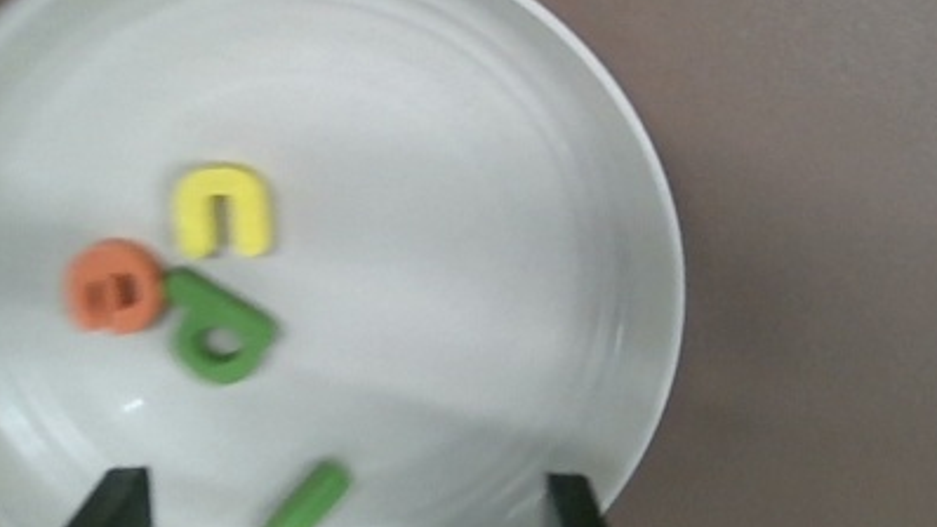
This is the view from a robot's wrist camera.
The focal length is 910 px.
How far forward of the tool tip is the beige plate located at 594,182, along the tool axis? approx. 75 mm
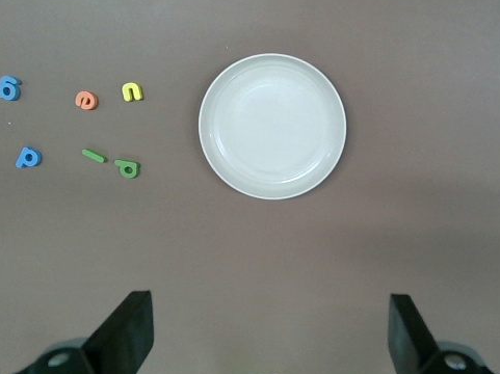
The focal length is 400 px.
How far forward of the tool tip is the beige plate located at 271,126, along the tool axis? approx. 408 mm
